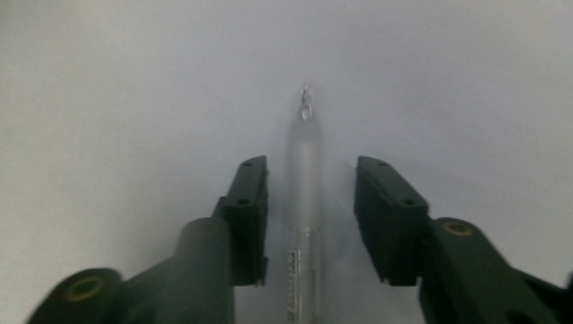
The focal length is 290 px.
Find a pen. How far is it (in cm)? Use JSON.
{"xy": [304, 207], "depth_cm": 10.9}
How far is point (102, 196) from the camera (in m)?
0.11
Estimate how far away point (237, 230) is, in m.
0.07
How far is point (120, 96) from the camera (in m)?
0.12
